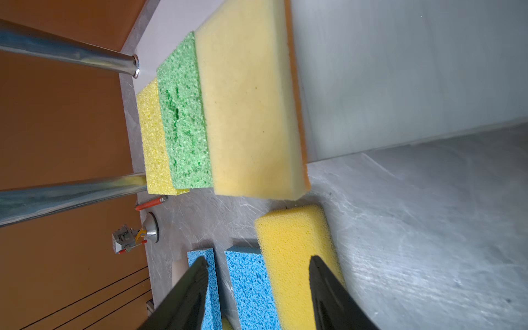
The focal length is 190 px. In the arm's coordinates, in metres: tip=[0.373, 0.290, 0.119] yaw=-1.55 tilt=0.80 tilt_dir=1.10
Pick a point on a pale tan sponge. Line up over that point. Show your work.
Pale tan sponge: at (246, 68)
Where the gripper would land: (331, 207)
Offset right in the image ≈ -0.020 m
Offset up in the image ≈ 0.098 m
Image right, in the arm's axes = (cos(yaw), sin(yaw)) = (cos(-1.55), sin(-1.55)) = (0.021, -1.000)
Image up, in the arm's axes = (-sin(yaw), cos(yaw)) = (1.000, 0.021)
Move = offset right × image right + offset up × image up = -0.020 × (0.021, -1.000) + 0.098 × (1.000, 0.021) = (0.098, 0.022) m
New position = tip + move = (0.373, 0.290) + (0.098, 0.022) = (0.471, 0.312) m
Distance to move = √(0.098² + 0.022²) = 0.100 m
Lined up already (within 0.02 m)? 0.100 ≥ 0.02, so no
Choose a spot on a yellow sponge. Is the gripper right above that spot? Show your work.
Yellow sponge: at (153, 135)
Where the gripper would land: (331, 207)
Offset right in the image ≈ -0.177 m
Offset up in the image ≈ 0.063 m
Image right, in the arm's axes = (cos(yaw), sin(yaw)) = (cos(-1.55), sin(-1.55)) = (0.021, -1.000)
Image up, in the arm's axes = (-sin(yaw), cos(yaw)) = (1.000, 0.021)
Move = offset right × image right + offset up × image up = -0.177 × (0.021, -1.000) + 0.063 × (1.000, 0.021) = (0.059, 0.178) m
New position = tip + move = (0.373, 0.290) + (0.059, 0.178) = (0.432, 0.468) m
Distance to move = √(0.059² + 0.178²) = 0.188 m
Lined up (within 0.02 m)? 0.188 ≥ 0.02, so no
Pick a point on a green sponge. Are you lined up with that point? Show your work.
Green sponge: at (178, 78)
Where the gripper would land: (331, 207)
Offset right in the image ≈ -0.102 m
Offset up in the image ≈ 0.108 m
Image right, in the arm's axes = (cos(yaw), sin(yaw)) = (cos(-1.55), sin(-1.55)) = (0.021, -1.000)
Image up, in the arm's axes = (-sin(yaw), cos(yaw)) = (1.000, 0.021)
Move = offset right × image right + offset up × image up = -0.102 × (0.021, -1.000) + 0.108 × (1.000, 0.021) = (0.106, 0.104) m
New position = tip + move = (0.373, 0.290) + (0.106, 0.104) = (0.479, 0.394) m
Distance to move = √(0.106² + 0.104²) = 0.148 m
Lined up (within 0.02 m)? 0.148 ≥ 0.02, so no
